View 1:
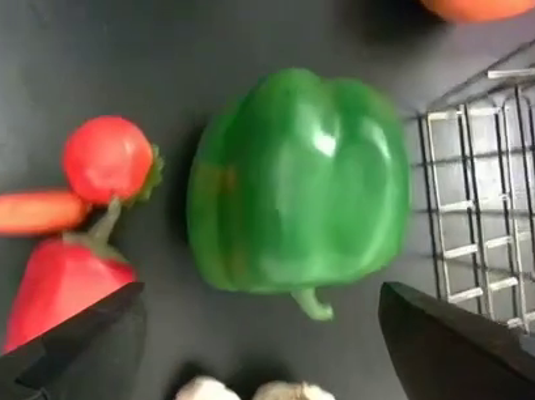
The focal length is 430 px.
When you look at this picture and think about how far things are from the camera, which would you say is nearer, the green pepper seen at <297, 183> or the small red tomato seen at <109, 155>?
The green pepper.
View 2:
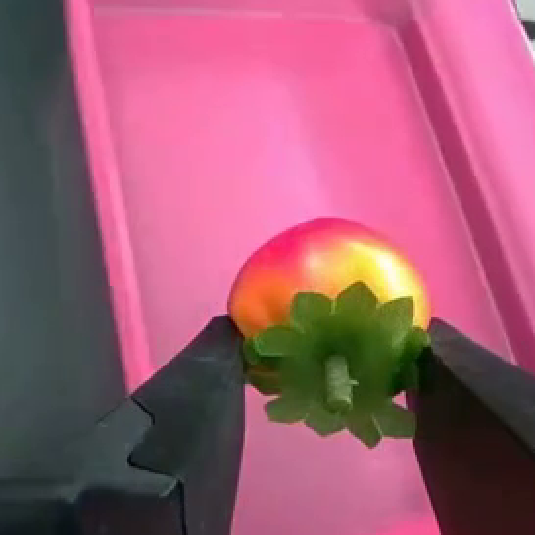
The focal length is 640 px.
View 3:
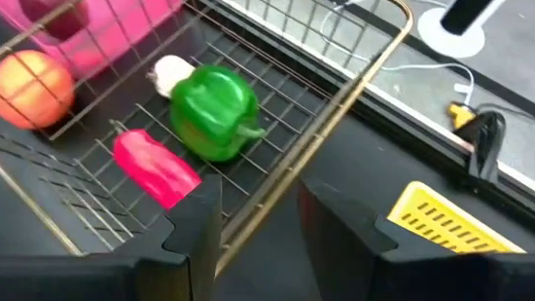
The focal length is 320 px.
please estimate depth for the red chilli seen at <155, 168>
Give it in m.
~0.28 m.
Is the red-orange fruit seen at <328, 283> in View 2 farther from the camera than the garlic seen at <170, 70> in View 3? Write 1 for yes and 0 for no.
0
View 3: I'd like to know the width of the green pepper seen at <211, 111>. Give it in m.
~0.08 m.
